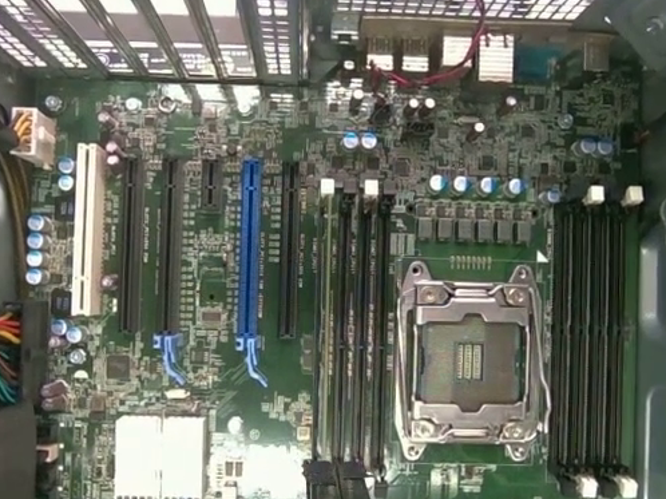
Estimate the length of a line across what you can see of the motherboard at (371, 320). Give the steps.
True span ≈ 30.4 cm
Edges: (54, 324), (636, 317)
Apparent span = sqrt((636 - 54)^2 + (324 - 317)^2) = 582 px
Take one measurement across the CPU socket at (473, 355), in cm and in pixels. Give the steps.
True span ≈ 8.3 cm
Edges: (472, 442), (474, 282)
Apparent span = sqrt((474 - 472)^2 + (442 - 282)^2) = 160 px
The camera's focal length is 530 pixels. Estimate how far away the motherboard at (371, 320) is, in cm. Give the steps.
Depth = focal length * true span / apparent span = 530 * 30.4 / 582 = 27.7 cm
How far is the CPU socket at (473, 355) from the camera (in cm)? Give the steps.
Depth = focal length * true span / apparent span = 530 * 8.3 / 160 = 27.5 cm
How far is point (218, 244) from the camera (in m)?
0.275
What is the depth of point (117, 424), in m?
0.264
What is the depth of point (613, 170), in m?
0.280
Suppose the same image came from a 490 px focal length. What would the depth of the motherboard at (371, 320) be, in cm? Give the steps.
Depth = focal length * true span / apparent span = 490 * 30.4 / 582 = 25.6 cm
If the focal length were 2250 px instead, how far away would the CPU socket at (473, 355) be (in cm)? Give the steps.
Depth = focal length * true span / apparent span = 2250 * 8.3 / 160 = 116.7 cm
